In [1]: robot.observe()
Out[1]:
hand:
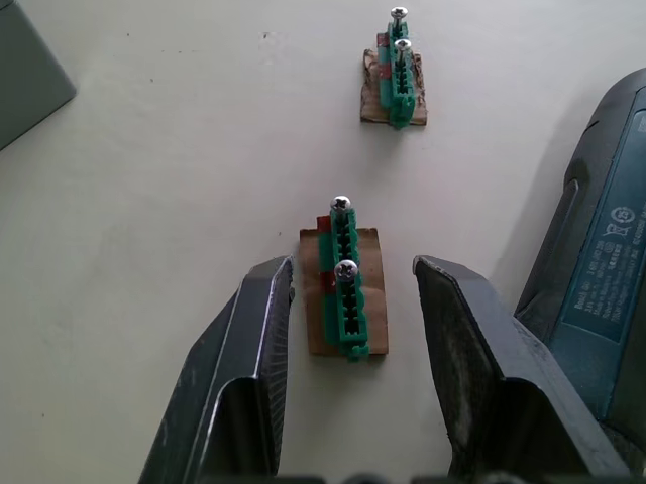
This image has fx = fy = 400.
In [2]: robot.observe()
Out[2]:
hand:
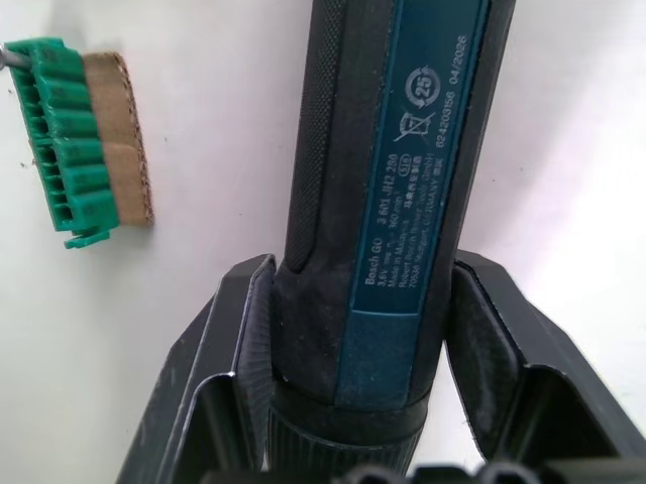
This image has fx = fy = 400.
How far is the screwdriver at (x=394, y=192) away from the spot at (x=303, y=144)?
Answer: 2.0 centimetres
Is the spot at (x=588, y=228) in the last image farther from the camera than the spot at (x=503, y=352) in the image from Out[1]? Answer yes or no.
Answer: yes
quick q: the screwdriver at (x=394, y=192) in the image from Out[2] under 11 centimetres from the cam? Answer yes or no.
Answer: yes
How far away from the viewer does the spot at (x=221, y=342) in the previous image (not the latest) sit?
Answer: 6.7 centimetres
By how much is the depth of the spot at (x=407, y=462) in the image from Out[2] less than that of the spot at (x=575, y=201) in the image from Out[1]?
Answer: 2.3 centimetres
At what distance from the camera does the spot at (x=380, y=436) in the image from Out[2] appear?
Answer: 8.2 centimetres
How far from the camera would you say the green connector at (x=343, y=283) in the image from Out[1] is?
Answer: 10.8 centimetres
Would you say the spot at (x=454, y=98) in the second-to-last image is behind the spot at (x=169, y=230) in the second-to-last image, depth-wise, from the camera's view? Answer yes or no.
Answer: yes
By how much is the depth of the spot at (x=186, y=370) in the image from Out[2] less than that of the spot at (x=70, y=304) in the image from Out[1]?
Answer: 6.0 centimetres
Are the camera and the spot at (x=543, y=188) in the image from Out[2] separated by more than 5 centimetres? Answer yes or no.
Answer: yes
